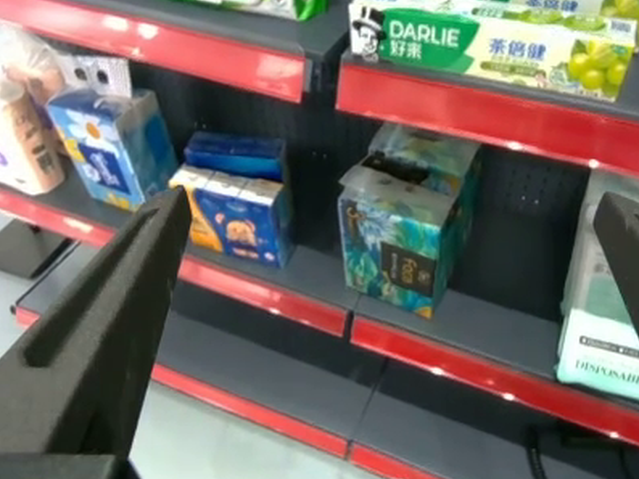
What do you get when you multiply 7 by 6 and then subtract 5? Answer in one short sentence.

The result is 37.

Relative to the camera, is the green-and-white toothpaste boxes @ column 502, row 23 nearer than the teal box @ column 404, row 224?

Yep.

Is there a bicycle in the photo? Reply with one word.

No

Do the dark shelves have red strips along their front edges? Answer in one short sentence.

Yes, the shelves have red strips along their front edges.

Pixel column 530, row 77 and pixel column 301, row 24: which is further from the camera?

Pixel column 301, row 24.

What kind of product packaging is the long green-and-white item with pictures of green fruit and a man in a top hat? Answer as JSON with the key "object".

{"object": "toothpaste box"}

Camera distance of pixel column 218, row 359? Round it.

97 centimeters.

